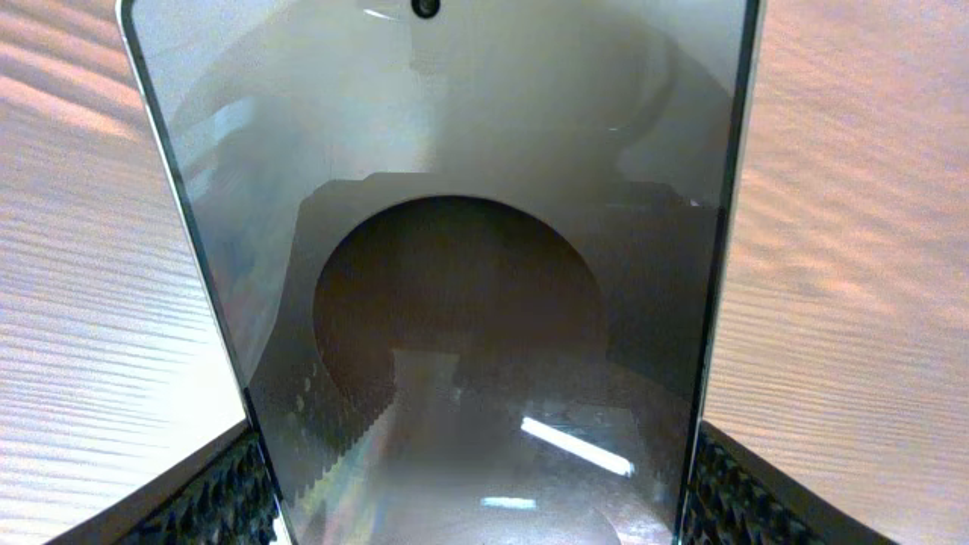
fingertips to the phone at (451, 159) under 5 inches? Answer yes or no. yes
